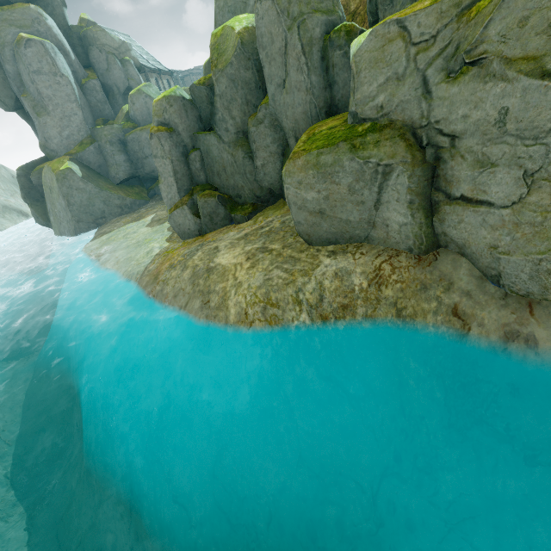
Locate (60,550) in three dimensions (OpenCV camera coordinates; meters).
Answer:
(-7.61, 9.75, 9.77)

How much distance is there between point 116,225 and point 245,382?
19551mm

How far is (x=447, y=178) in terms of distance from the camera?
5727 mm

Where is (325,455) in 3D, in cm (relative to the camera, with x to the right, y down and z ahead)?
(119, 425, 648)

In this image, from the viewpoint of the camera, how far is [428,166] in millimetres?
5926

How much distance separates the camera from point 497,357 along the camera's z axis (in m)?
5.15

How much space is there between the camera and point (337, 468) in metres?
6.32

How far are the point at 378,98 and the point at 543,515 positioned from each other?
8.13 metres

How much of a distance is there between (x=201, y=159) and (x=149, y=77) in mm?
36578

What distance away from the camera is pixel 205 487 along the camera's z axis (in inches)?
276

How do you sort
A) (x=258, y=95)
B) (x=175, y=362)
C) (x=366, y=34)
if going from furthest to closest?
(x=258, y=95) → (x=175, y=362) → (x=366, y=34)

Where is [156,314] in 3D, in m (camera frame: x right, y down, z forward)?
(-4.23, 1.39, 9.77)

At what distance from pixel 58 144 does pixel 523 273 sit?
31806 millimetres

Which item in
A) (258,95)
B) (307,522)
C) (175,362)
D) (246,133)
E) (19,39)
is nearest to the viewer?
(307,522)

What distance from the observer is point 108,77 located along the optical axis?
27250 millimetres

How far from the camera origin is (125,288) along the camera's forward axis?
1212cm

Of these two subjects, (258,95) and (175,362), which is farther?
(258,95)

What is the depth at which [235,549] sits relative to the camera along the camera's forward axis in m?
6.65

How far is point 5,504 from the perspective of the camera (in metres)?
11.5

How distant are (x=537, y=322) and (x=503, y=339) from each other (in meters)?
0.62

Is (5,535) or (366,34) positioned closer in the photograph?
(366,34)

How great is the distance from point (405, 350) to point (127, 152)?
28.3 metres

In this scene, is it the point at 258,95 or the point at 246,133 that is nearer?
the point at 258,95
